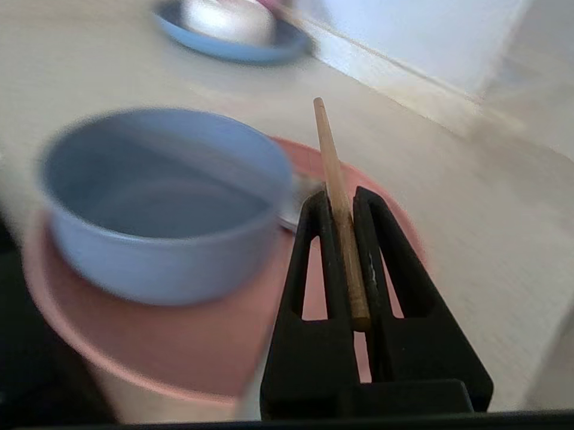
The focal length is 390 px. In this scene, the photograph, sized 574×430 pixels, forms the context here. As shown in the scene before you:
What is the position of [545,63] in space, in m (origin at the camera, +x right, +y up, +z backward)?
(0.350, 0.206, -0.502)

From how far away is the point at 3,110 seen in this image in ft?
1.00

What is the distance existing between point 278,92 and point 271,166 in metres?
0.22

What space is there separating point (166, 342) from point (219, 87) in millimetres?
292

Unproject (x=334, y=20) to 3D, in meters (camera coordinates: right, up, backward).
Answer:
(0.065, 0.266, -0.527)

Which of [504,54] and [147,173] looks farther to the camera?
[504,54]

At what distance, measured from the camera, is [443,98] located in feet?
1.40

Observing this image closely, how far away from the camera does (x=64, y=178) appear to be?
0.18 m

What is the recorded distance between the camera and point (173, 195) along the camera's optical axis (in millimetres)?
242

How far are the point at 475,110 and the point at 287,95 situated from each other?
203mm

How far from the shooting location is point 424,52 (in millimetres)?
435

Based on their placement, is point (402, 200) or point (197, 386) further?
point (402, 200)

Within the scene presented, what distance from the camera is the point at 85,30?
0.46m

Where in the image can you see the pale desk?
[497, 251]

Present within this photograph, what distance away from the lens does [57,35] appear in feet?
1.44

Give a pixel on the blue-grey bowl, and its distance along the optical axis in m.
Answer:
(162,202), 0.236 m

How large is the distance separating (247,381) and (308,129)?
0.25 metres

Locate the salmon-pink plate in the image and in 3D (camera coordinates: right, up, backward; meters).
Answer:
(179, 347), at (-0.048, -0.059, -0.175)

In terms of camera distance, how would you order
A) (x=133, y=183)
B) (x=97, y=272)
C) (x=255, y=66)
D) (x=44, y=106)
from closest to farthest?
(x=97, y=272) → (x=133, y=183) → (x=44, y=106) → (x=255, y=66)

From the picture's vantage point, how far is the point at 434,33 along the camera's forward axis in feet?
1.39
